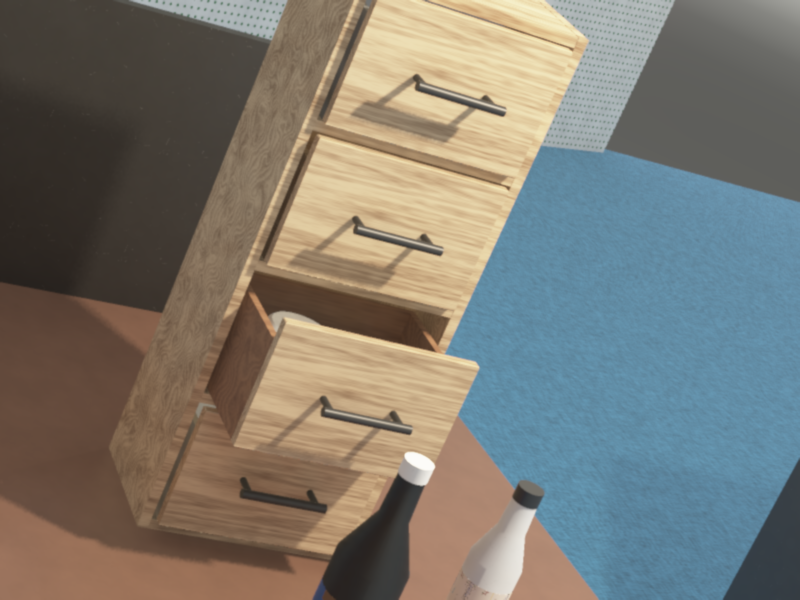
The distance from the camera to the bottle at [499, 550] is 206 cm.
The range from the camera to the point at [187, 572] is 208 cm.
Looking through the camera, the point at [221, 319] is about 204 cm away.
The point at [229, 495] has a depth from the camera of 213 cm.
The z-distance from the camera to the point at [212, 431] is 209 cm.
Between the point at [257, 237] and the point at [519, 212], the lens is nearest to the point at [257, 237].
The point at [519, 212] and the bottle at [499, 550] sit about 420 cm from each other.
